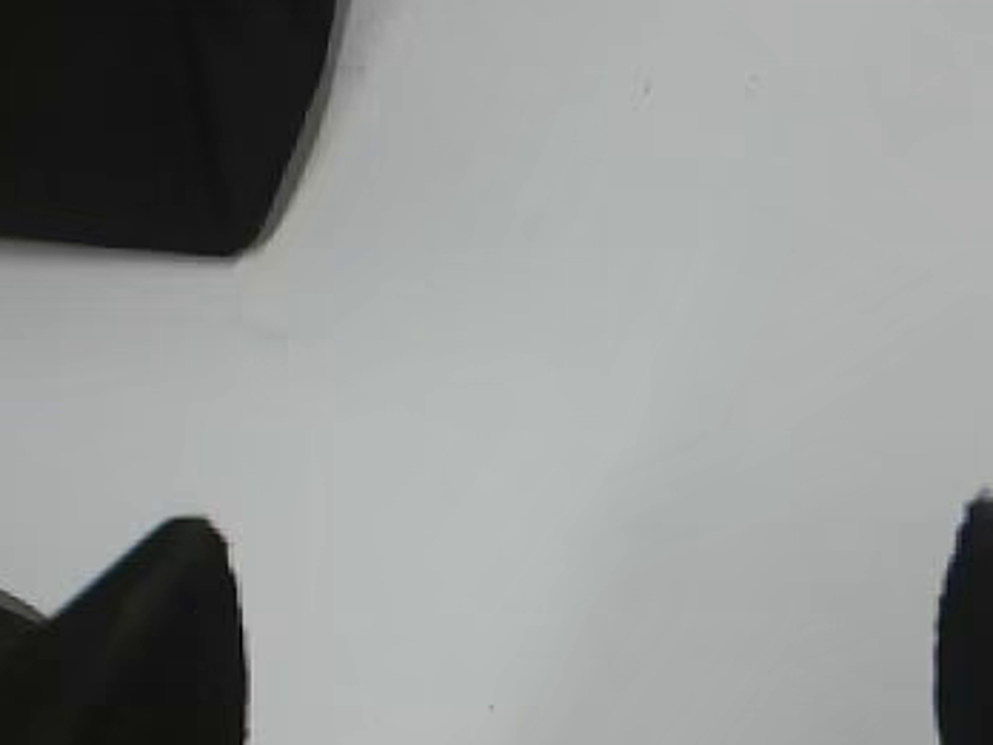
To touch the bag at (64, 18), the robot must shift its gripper 11.7 cm to the left, 0.7 cm up and 22.2 cm forward.
